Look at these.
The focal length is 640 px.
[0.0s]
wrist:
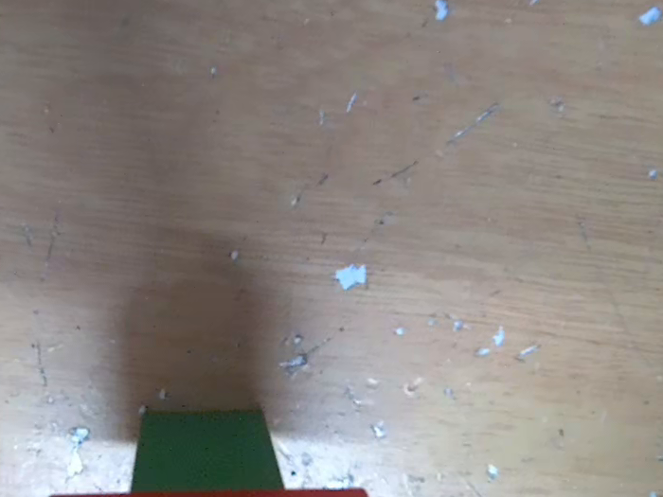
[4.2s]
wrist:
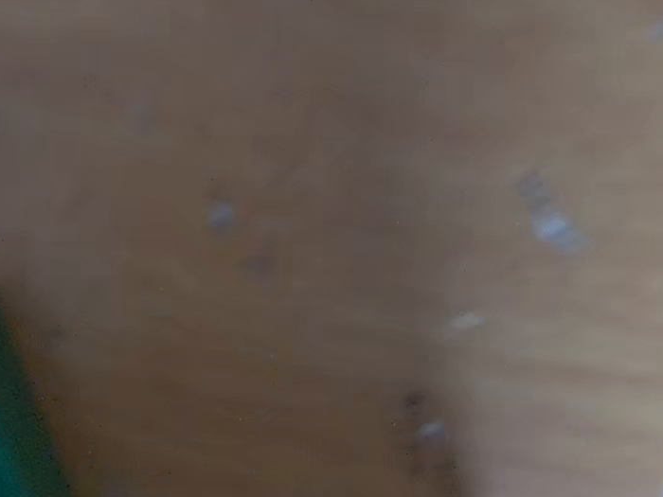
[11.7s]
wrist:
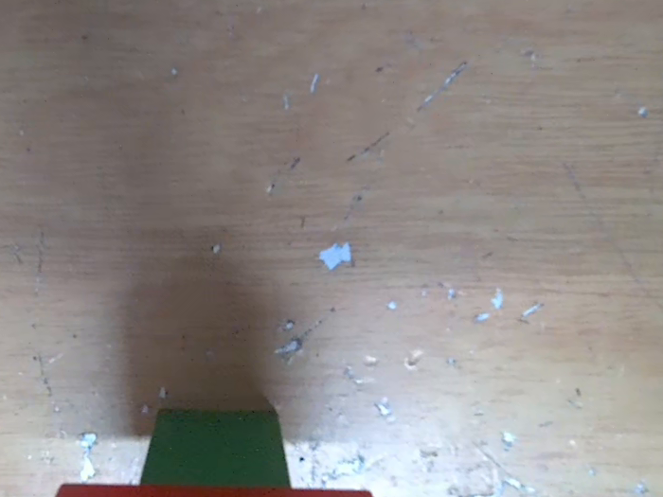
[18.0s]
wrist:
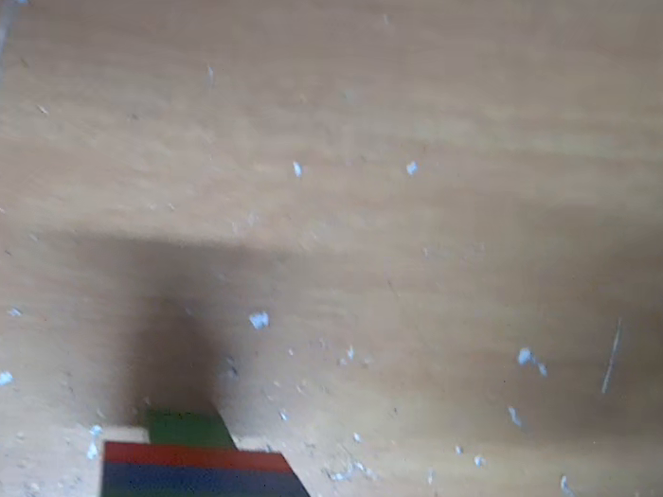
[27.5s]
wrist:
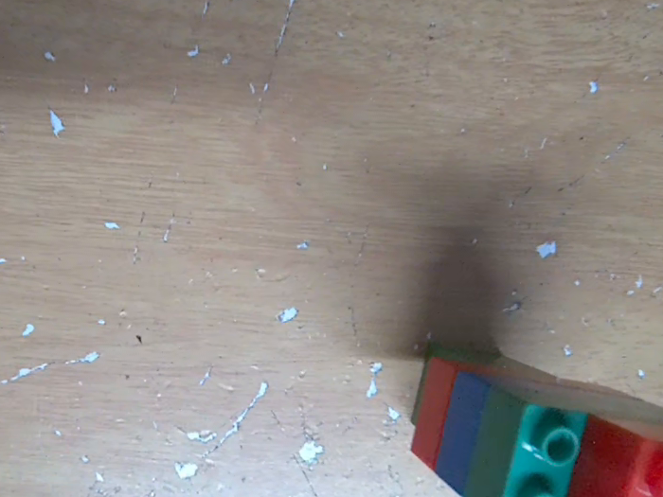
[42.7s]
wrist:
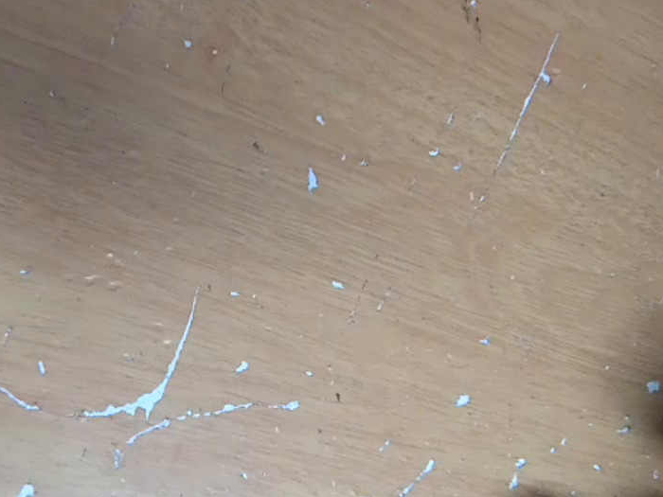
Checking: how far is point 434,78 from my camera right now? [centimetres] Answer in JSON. {"estimate_cm": 28.0}
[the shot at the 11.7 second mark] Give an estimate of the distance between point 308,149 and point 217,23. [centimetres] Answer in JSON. {"estimate_cm": 3.2}
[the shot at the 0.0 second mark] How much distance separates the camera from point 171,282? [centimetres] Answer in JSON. {"estimate_cm": 14.8}
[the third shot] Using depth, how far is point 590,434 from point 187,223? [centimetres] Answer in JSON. {"estimate_cm": 11.3}
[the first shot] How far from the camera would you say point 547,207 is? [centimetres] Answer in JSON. {"estimate_cm": 16.7}
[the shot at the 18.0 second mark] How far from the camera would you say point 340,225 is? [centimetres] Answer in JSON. {"estimate_cm": 26.5}
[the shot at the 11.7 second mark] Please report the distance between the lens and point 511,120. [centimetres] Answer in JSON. {"estimate_cm": 15.8}
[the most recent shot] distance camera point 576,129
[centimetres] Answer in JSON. {"estimate_cm": 31.4}
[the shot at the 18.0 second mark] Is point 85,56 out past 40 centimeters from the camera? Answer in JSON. {"estimate": false}
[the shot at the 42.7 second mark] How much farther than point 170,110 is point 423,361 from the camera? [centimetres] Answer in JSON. {"estimate_cm": 4.7}
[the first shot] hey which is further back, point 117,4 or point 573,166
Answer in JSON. {"estimate": "point 573,166"}
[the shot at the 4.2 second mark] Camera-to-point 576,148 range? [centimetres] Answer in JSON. {"estimate_cm": 9.7}
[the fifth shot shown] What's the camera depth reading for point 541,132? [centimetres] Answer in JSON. {"estimate_cm": 27.1}
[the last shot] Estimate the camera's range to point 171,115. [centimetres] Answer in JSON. {"estimate_cm": 22.7}
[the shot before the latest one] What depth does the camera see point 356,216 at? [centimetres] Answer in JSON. {"estimate_cm": 25.2}
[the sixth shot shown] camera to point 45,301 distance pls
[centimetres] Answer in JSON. {"estimate_cm": 20.2}
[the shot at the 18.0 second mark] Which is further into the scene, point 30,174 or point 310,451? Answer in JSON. {"estimate": "point 310,451"}
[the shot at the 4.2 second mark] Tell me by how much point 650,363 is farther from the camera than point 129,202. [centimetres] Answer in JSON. {"estimate_cm": 2.5}
